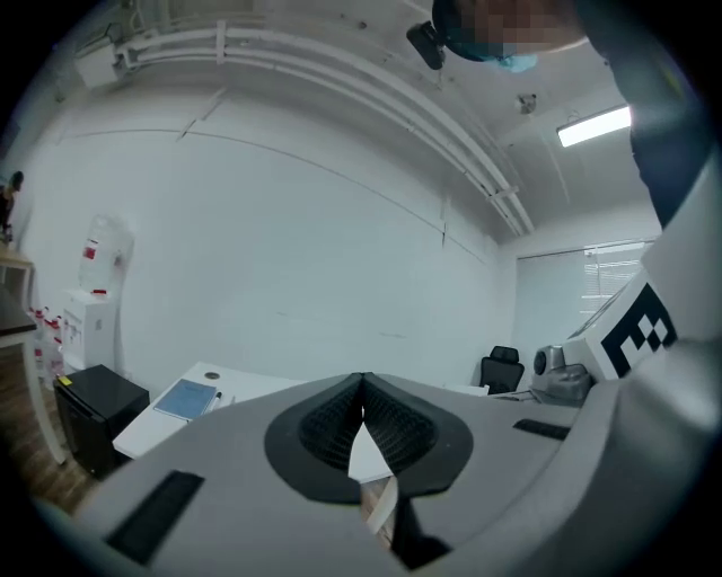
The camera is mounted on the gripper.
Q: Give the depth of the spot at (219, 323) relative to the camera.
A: 0.81 meters.
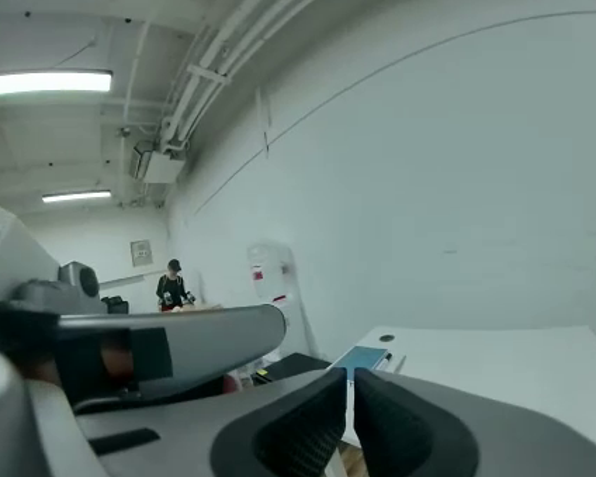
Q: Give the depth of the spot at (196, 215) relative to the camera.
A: 3.17 meters.
